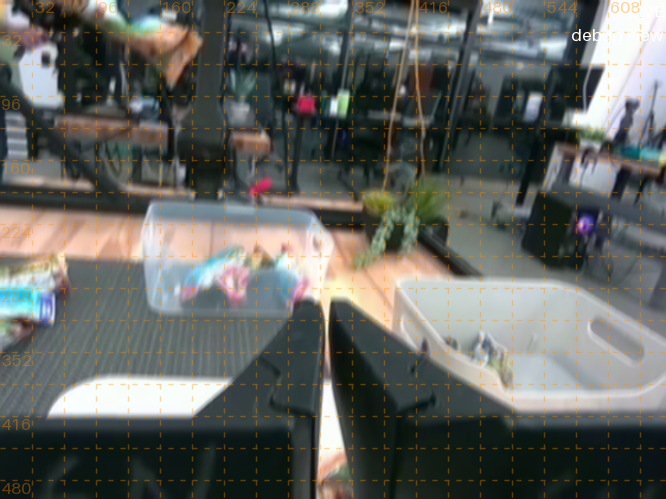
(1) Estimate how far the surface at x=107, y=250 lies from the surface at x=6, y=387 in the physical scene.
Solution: 0.28m
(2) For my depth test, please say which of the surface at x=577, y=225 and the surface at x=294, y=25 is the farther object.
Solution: the surface at x=294, y=25
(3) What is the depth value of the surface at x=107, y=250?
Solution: 0.56m
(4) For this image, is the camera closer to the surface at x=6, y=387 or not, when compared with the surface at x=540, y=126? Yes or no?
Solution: yes
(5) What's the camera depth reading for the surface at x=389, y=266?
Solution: 0.66m
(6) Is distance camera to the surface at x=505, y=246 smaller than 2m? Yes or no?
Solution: no
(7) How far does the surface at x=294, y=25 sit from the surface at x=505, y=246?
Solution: 2.60m
